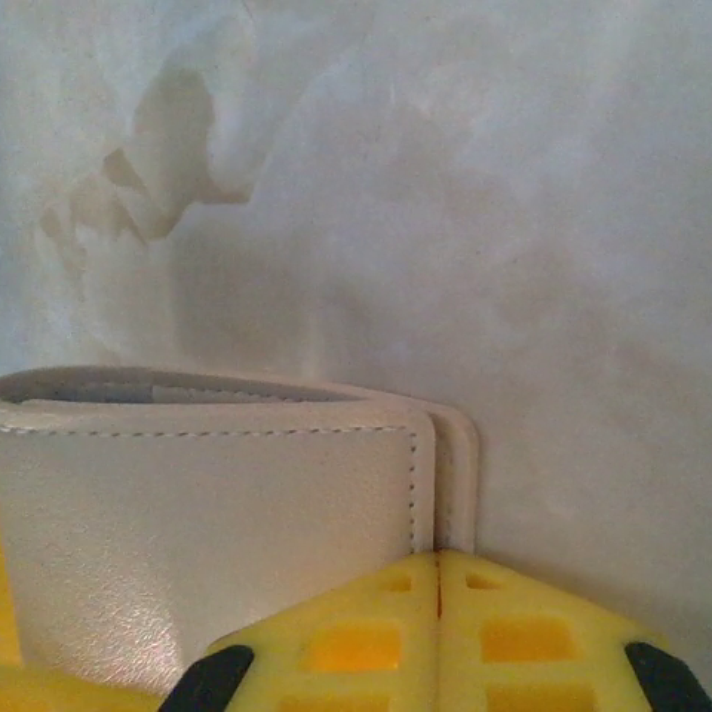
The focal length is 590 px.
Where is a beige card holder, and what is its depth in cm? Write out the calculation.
Position in the image: (175, 508)
Opposite edges: (0, 528), (473, 528)
Apparent size = 473 − 0 = 473 px
Physical size ≈ 7.6 cm
Distance from the camera = focal length × physical size ÷ apparent size = 590 × 7.6 ÷ 473 = 9.5 cm
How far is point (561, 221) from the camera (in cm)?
7.2
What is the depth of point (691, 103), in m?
0.061
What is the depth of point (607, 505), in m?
0.078
